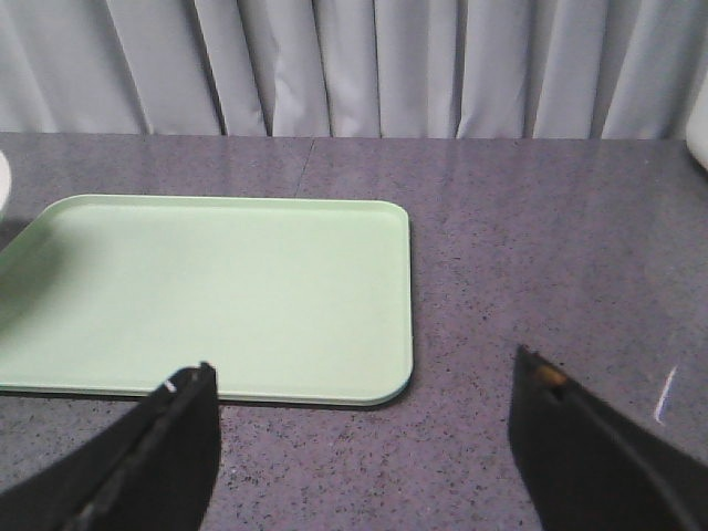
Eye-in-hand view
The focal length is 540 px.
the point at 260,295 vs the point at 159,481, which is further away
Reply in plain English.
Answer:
The point at 260,295.
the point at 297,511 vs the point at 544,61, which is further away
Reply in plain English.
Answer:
The point at 544,61.
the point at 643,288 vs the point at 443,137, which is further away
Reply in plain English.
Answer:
The point at 443,137.
